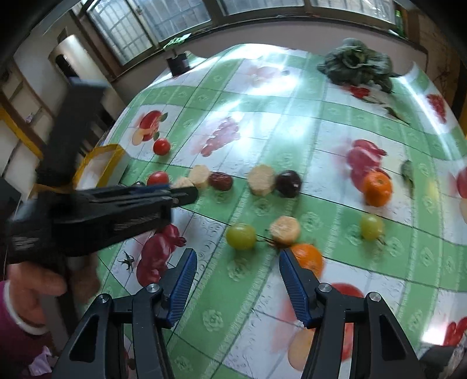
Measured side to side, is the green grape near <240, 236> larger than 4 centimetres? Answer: no
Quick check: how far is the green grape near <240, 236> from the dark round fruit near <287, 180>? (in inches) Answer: about 2.7 inches
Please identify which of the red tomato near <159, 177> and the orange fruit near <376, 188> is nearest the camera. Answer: the orange fruit
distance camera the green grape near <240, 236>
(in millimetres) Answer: about 159 millimetres
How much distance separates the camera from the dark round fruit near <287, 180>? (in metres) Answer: about 0.169 metres
